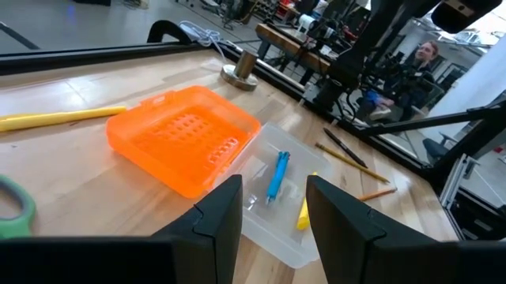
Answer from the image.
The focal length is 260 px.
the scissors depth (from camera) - 0.19 m.
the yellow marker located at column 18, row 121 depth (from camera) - 0.26 m.
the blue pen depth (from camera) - 0.42 m.
